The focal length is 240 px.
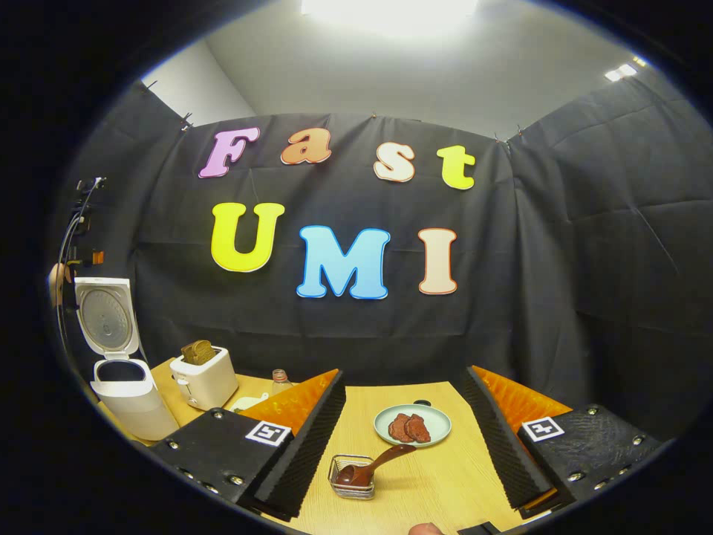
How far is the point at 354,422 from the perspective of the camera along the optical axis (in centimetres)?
51.4

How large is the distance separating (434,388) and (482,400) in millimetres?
721

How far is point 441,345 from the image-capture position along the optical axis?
863 millimetres

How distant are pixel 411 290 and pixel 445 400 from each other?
48.2 centimetres

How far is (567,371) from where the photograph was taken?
52.3 cm

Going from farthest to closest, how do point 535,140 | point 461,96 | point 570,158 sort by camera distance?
point 461,96
point 535,140
point 570,158

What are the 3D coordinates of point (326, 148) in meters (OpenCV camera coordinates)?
(-0.162, -0.603, 0.962)

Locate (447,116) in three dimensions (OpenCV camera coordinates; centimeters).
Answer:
(64.1, -138.0, 144.1)

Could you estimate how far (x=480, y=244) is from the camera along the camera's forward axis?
92.7 centimetres

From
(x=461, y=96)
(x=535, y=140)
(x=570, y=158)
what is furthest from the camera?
(x=461, y=96)

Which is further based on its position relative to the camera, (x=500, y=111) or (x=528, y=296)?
(x=500, y=111)

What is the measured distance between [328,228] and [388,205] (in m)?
0.265

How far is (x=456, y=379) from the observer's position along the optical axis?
0.838 m

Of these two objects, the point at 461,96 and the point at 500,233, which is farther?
the point at 461,96

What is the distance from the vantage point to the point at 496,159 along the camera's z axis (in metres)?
1.017

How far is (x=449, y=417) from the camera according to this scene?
0.490 metres

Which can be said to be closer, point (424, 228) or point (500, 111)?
point (424, 228)

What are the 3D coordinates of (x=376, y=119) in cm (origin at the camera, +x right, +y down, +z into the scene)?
(5.9, -85.3, 99.8)

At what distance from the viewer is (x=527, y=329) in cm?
72.6

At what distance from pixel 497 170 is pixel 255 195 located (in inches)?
46.93

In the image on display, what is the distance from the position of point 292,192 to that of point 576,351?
4.313 feet

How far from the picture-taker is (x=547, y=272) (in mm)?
731

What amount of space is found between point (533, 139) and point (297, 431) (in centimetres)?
148.9
